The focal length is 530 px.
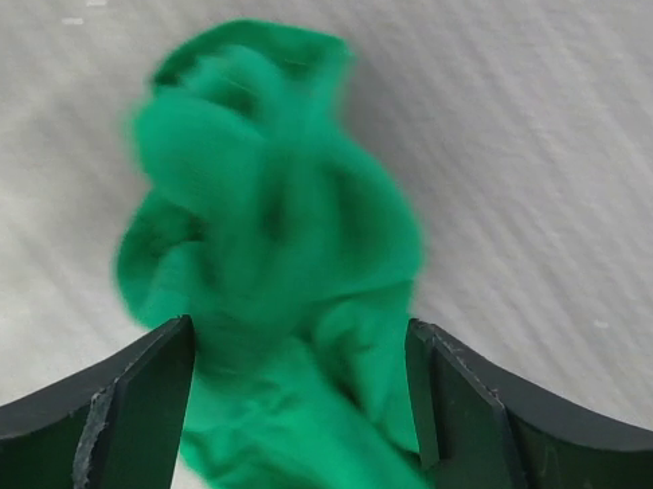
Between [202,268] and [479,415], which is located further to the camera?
[202,268]

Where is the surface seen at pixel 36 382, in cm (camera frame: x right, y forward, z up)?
(-15.0, 26.3, -7.1)

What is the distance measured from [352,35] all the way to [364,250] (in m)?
0.109

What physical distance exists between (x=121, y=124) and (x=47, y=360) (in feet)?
0.414

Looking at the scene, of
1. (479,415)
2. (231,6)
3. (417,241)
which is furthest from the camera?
(231,6)

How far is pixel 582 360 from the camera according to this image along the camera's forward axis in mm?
272

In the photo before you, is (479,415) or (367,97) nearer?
(479,415)

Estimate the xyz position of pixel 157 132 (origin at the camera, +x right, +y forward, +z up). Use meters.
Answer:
(-0.062, 0.194, 0.041)

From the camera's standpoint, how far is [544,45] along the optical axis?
0.844 feet

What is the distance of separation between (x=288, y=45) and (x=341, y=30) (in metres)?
0.041

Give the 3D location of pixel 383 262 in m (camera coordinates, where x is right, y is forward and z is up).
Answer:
(0.023, 0.214, -0.008)

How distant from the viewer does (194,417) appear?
211 millimetres

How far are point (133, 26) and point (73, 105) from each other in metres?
0.048

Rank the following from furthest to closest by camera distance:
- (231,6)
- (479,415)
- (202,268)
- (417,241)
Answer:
(231,6), (417,241), (202,268), (479,415)

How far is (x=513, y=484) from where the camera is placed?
0.248 ft

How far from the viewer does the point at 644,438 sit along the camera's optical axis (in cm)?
7.1

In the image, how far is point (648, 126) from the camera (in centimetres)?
26.3

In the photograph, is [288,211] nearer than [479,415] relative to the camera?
No

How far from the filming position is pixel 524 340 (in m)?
0.270

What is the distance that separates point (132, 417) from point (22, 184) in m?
0.204

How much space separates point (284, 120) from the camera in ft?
0.655

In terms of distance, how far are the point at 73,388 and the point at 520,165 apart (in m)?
0.231

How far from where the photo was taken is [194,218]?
207 millimetres
